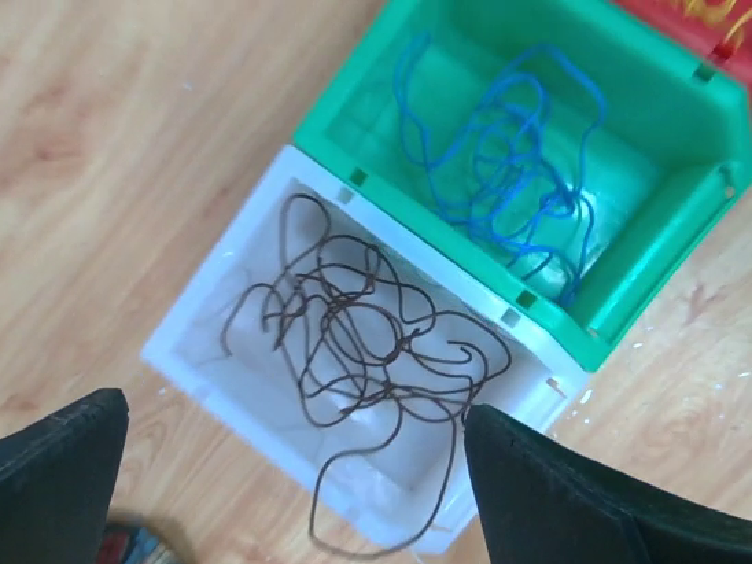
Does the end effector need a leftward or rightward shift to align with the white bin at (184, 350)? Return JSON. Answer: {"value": "left"}
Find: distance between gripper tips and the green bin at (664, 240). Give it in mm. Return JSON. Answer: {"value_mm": 219}
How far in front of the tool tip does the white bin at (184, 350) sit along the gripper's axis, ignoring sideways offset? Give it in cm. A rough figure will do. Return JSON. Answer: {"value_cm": 10}
